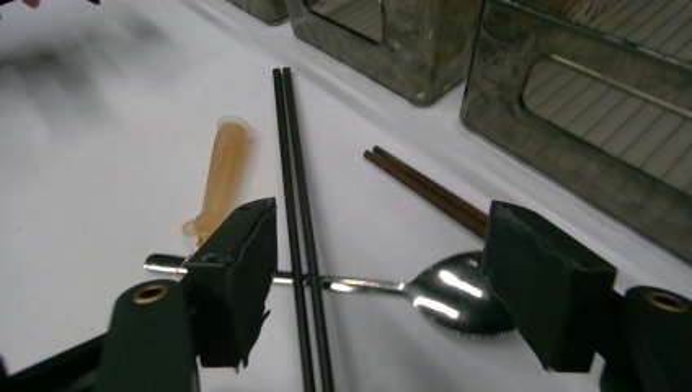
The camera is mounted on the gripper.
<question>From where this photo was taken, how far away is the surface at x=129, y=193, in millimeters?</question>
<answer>about 217 millimeters</answer>
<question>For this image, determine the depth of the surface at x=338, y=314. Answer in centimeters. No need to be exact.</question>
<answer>about 16 centimeters</answer>
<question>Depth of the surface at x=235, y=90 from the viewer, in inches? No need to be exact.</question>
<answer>about 10 inches</answer>
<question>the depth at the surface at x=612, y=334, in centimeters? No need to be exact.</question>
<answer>about 6 centimeters</answer>
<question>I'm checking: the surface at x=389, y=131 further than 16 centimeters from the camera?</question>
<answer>yes</answer>
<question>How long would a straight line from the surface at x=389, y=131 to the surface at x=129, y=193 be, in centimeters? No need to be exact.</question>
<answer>about 16 centimeters</answer>
